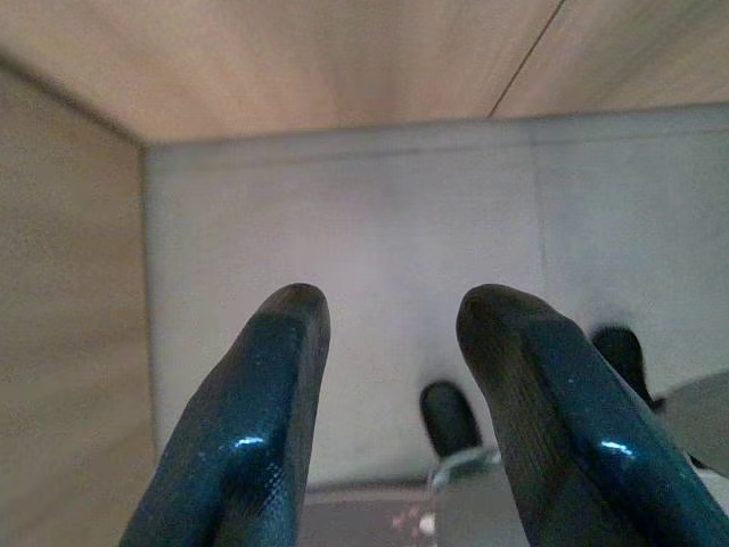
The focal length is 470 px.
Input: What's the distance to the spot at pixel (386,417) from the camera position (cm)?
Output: 65.5 centimetres.
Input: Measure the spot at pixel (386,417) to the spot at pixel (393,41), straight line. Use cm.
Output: 48.3 centimetres.
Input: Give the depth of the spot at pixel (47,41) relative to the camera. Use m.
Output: 0.406 metres.
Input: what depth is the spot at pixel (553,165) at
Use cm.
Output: 68.8 centimetres.
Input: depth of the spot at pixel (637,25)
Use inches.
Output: 16.6 inches.
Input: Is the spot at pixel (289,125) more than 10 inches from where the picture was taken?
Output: Yes.
